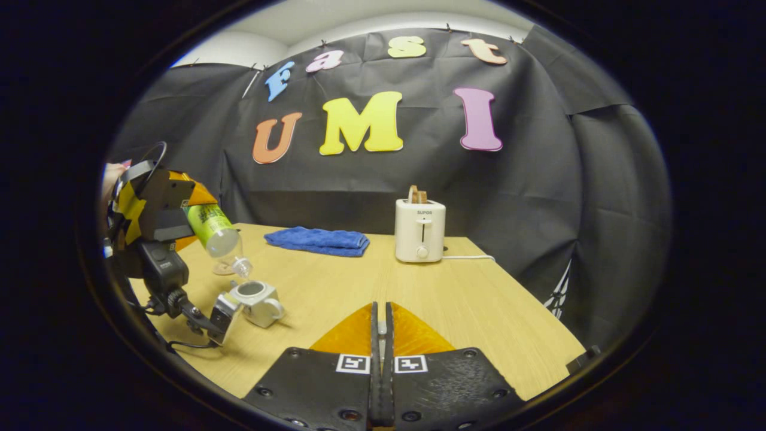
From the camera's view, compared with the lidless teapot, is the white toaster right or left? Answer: right
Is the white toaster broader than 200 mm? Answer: no
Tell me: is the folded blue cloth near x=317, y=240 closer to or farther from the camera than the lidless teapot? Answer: farther
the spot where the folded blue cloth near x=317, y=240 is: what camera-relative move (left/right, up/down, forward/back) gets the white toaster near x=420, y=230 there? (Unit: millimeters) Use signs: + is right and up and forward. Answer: [-301, -45, +111]
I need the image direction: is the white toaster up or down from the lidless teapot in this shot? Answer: up
